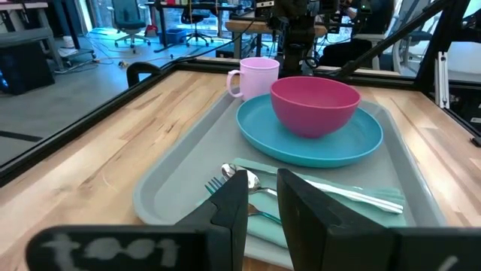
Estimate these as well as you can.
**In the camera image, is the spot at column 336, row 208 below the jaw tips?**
yes

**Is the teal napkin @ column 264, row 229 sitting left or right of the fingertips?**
right

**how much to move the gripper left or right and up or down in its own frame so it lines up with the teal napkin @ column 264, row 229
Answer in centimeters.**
1.5 to the right, 13.6 down

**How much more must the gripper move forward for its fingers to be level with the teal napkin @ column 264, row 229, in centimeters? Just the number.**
12.7

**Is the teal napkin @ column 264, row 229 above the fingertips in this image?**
no

